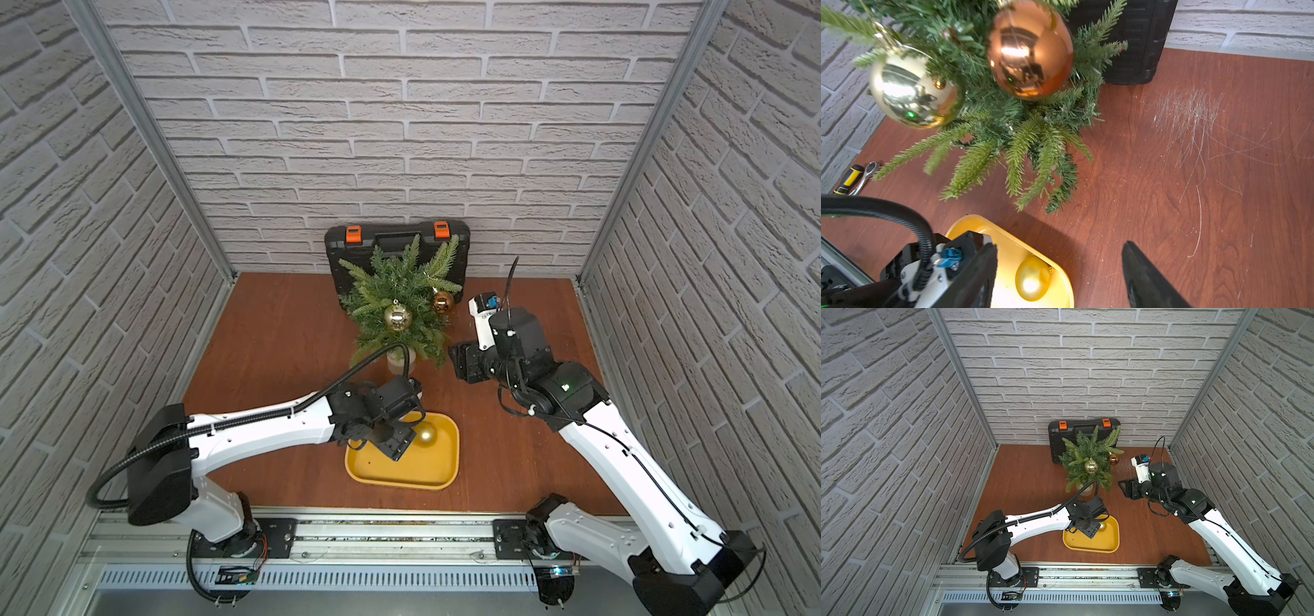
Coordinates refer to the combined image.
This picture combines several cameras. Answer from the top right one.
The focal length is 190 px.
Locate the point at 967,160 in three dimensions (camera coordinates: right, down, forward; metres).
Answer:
(-0.090, 0.005, 0.170)

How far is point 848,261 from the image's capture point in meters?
0.422

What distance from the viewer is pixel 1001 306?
13.62 inches

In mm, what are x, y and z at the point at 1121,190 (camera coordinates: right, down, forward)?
(103, 65, 380)

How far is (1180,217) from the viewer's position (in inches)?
13.73

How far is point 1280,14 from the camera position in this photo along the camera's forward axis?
1.309 feet

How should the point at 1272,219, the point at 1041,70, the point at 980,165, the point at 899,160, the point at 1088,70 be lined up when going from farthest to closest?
the point at 1272,219
the point at 899,160
the point at 1088,70
the point at 980,165
the point at 1041,70

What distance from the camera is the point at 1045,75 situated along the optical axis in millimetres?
96

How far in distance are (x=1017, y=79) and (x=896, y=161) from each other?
21.3 cm

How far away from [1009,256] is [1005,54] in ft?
1.201

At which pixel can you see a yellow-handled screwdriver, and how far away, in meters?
(856, 175), 0.495 meters

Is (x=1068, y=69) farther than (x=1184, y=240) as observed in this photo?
No

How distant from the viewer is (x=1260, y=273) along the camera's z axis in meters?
0.309

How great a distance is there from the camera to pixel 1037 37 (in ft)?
0.295

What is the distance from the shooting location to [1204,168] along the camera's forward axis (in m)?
0.369

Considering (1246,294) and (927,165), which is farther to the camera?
(1246,294)

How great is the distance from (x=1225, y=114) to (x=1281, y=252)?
0.229m

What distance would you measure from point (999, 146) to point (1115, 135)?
0.292m
